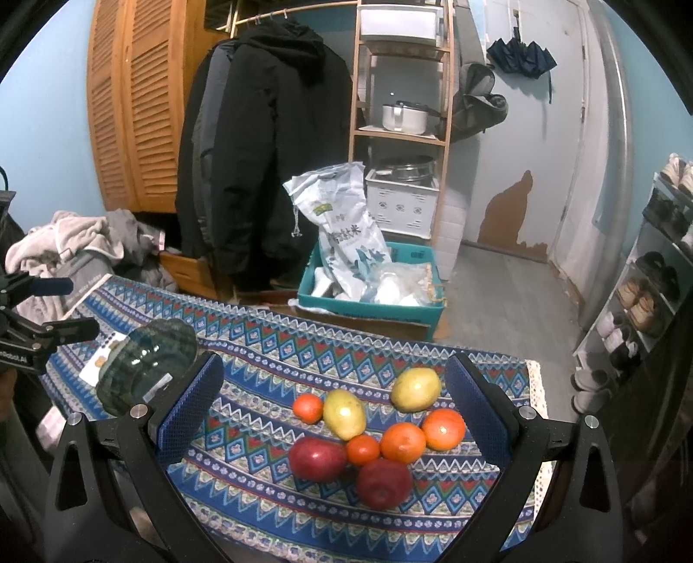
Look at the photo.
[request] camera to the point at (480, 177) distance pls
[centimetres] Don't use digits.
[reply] one hundred thirty-three centimetres
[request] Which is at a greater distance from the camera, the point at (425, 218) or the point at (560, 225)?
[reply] the point at (560, 225)
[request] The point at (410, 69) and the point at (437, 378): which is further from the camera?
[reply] the point at (410, 69)
